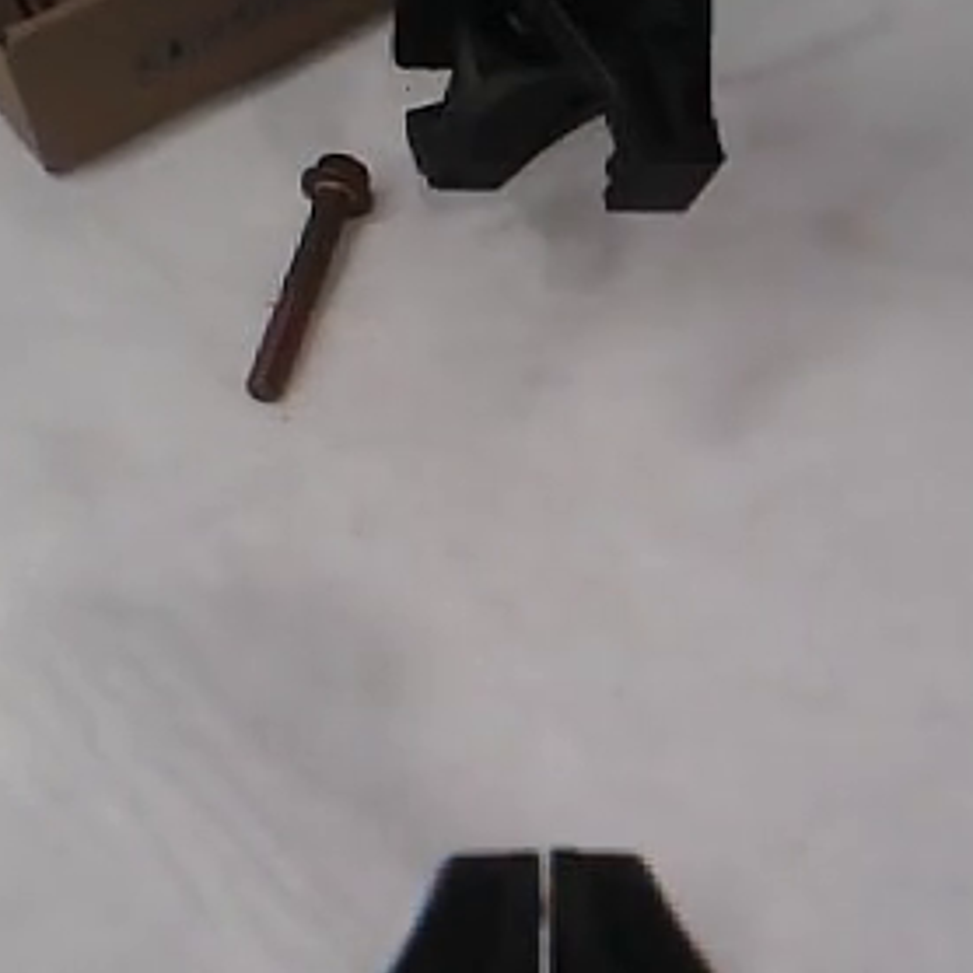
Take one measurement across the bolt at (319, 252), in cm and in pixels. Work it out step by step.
Actual span ≈ 6.8 cm
Edge pixels: (281, 396), (346, 156)
Apparent span = √((346 - 281)² + (396 - 156)²) = 249 px
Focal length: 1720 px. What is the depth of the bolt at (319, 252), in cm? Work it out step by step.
Distance = focal length × actual span / apparent span = 1720 × 6.8 / 249 = 47.0 cm
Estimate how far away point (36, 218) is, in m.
0.46
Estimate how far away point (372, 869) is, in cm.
37.7
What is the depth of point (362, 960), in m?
0.37
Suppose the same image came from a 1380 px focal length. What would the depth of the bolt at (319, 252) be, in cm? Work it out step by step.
Distance = focal length × actual span / apparent span = 1380 × 6.8 / 249 = 37.7 cm
